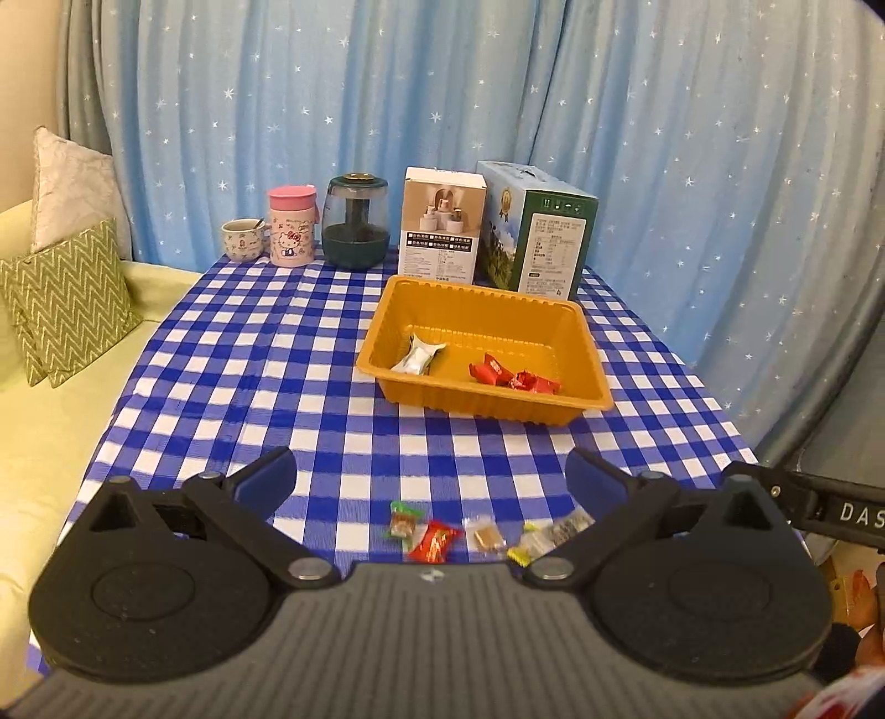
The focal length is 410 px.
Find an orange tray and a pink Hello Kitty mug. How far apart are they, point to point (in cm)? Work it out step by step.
Orange tray: pixel (586, 354), depth ≈ 48.0 cm
Pink Hello Kitty mug: pixel (291, 234), depth ≈ 69.5 cm
Gap in the image plane ≈ 49.0 cm
Depth gap = 69.5 - 48.0 = 21.5 cm
Distance = √(gap in the image plane² + depth gap²) = √(49.0² + 21.5²) = 53.5 cm
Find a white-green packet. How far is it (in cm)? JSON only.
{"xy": [418, 357], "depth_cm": 49.7}
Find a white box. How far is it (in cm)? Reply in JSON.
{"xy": [443, 227], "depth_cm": 66.6}
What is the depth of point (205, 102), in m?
0.843
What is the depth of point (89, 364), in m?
0.880
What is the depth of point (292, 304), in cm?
60.8
